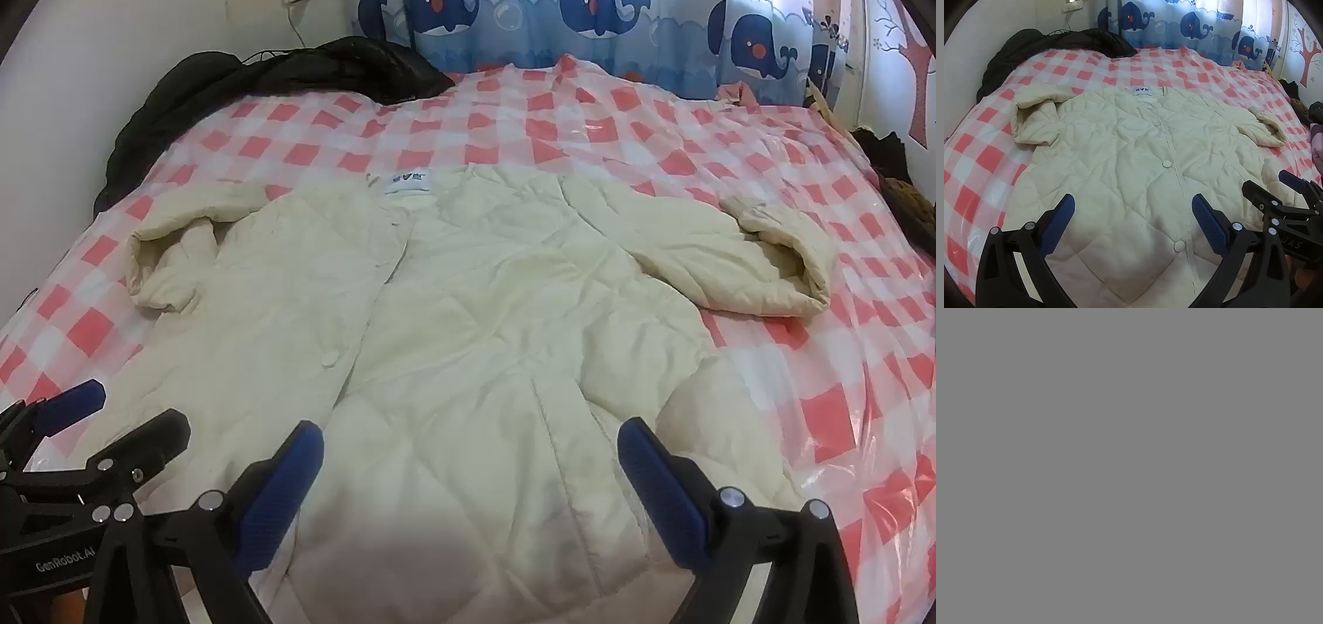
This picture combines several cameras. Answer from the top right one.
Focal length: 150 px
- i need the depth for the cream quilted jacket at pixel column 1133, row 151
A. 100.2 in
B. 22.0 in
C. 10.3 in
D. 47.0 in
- C
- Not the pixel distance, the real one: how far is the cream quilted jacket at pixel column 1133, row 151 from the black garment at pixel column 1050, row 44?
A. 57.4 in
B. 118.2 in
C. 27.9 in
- C
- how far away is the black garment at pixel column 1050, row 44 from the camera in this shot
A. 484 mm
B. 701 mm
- A
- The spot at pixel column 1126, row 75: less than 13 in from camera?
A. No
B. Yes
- A
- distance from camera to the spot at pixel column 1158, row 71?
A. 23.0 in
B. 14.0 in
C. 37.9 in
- A
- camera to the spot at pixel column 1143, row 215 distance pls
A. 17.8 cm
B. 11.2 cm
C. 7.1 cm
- A
